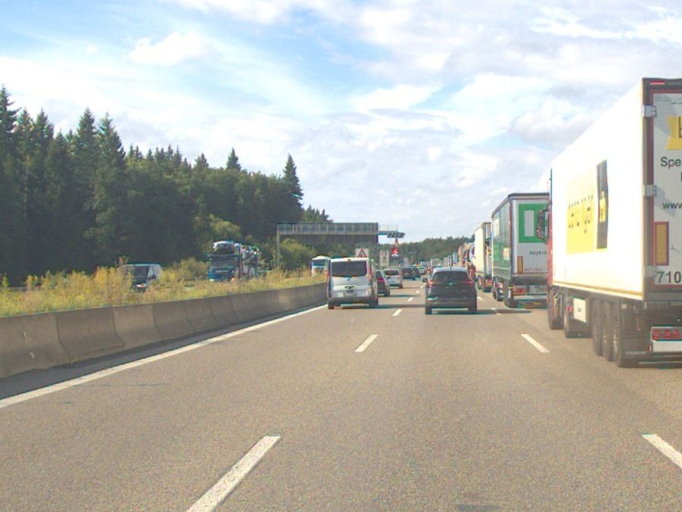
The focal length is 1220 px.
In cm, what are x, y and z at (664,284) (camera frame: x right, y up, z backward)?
(436, -36, -1614)

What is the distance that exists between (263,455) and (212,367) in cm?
959

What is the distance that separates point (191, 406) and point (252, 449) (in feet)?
11.7

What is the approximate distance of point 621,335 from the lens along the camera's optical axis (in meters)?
18.8

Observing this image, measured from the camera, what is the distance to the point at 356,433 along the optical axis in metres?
11.5

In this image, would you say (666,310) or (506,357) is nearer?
(666,310)

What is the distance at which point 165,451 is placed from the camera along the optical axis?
10.5m

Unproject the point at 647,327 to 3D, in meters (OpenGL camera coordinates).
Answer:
(4.76, -1.06, -18.64)

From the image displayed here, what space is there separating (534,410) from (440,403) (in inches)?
48.5

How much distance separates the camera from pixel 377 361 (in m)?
20.4

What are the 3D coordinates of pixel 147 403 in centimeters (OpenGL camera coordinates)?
(-224, -163, -1452)

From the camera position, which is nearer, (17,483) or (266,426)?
(17,483)

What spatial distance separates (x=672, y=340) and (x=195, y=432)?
24.4 ft

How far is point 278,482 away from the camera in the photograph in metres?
8.91

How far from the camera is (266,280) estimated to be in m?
48.5

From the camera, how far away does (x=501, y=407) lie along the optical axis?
13.6 meters

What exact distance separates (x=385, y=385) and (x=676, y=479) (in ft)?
24.8

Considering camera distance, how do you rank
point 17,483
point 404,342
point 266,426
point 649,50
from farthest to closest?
point 404,342 → point 649,50 → point 266,426 → point 17,483

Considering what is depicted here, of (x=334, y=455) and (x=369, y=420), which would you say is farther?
(x=369, y=420)

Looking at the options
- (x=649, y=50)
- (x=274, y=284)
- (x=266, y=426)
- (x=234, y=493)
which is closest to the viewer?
(x=234, y=493)

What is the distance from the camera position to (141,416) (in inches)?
514

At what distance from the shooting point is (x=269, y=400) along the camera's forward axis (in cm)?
1461

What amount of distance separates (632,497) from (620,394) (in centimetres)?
661
